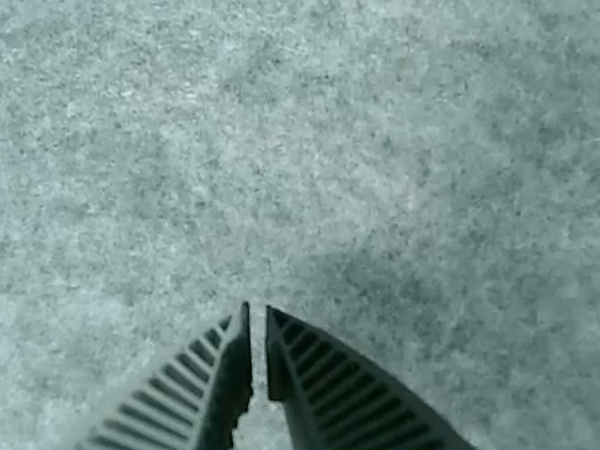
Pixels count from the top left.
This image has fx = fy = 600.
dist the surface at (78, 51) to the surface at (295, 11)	6.0 cm.
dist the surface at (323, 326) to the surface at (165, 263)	4.6 cm.
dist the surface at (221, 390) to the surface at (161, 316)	6.5 cm.
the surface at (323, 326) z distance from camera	16.3 cm.
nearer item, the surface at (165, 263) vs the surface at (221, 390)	The surface at (221, 390).
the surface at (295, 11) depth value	16.8 cm.
